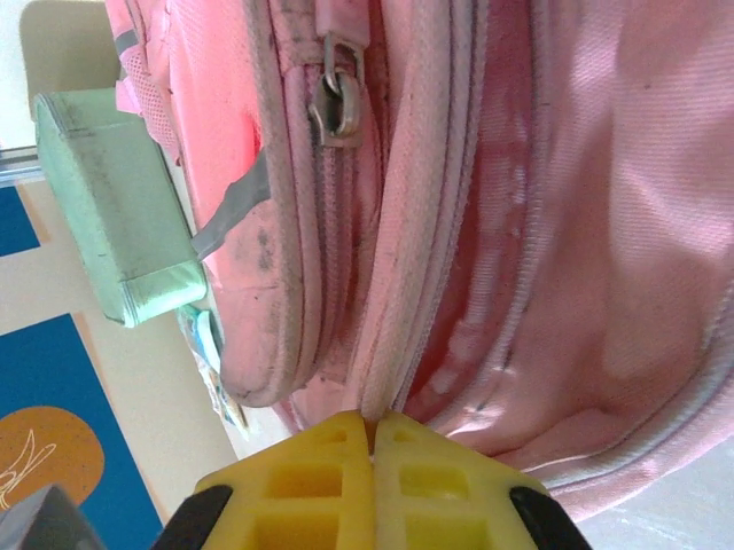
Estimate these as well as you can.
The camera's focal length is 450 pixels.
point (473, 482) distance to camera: 0.066 m
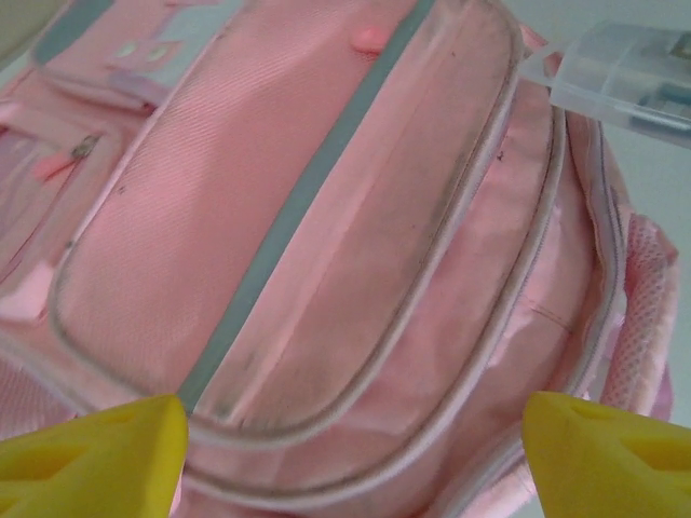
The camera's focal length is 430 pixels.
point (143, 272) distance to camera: 0.174 m
